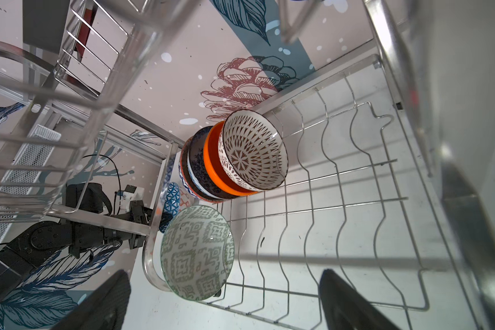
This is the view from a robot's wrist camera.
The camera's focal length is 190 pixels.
Input: If x were measured leftward from the right edge, which of the blue-triangle bowl at (172, 202) and the image centre would have the higher x, the centre or the object? Return JSON.
Output: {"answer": "the object"}
Input: In a top-bottom mirrored copy of this photo, which side shows the blue-triangle bowl at (172, 202), left or right? Return JSON.
Output: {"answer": "left"}
